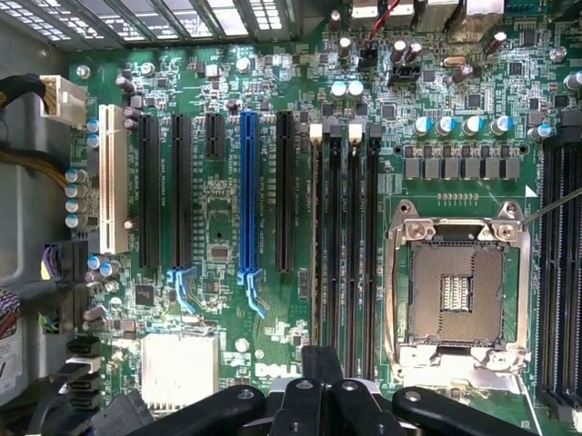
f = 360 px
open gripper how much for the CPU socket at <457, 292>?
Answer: About 0.077 metres
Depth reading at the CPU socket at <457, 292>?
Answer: About 0.200 metres
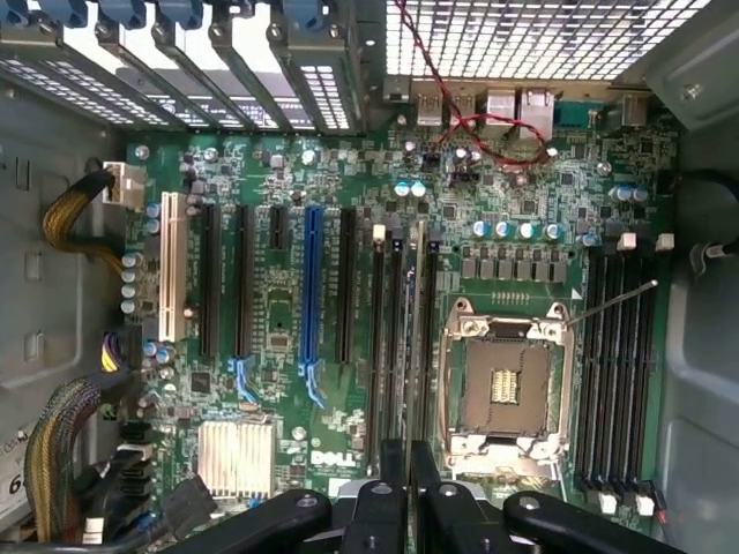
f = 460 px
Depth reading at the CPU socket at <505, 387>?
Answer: About 0.269 metres
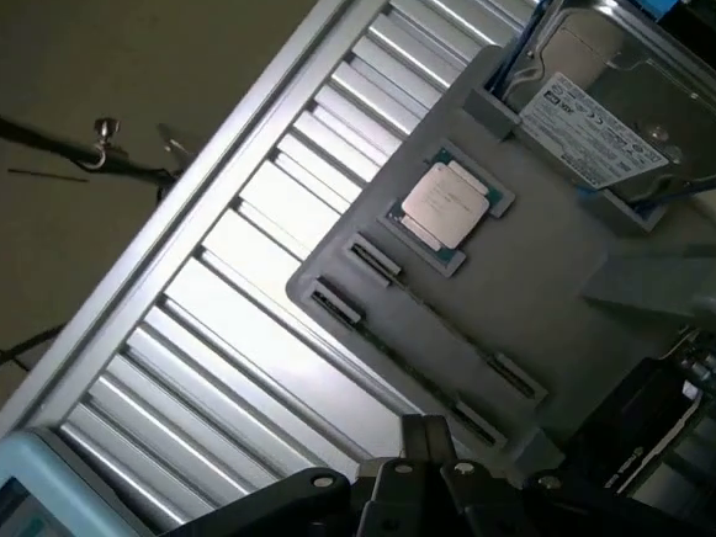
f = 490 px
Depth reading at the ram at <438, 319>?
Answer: About 0.289 metres
